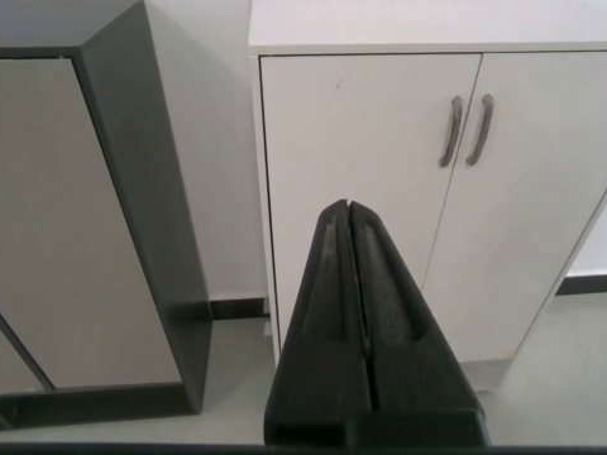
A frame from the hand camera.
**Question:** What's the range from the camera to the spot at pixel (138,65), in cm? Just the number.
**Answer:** 58

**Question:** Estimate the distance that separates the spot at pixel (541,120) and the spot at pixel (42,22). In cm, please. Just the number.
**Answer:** 59

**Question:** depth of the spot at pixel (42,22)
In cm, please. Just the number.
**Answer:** 48

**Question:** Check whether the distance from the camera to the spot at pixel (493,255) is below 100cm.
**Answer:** yes

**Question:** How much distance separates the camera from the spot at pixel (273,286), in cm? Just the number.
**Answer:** 62

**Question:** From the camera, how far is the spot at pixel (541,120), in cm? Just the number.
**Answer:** 48

